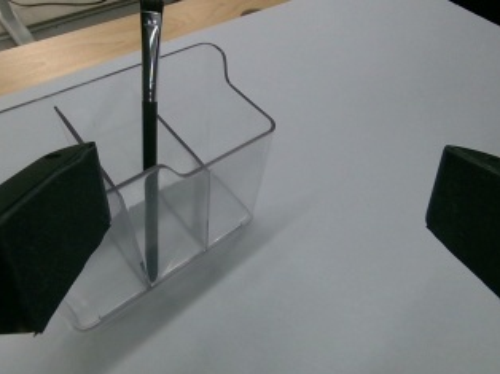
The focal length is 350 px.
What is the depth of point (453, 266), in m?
0.23
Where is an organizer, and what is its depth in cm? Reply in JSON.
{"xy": [214, 128], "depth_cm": 21.8}
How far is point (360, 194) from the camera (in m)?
0.26
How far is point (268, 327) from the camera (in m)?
0.20
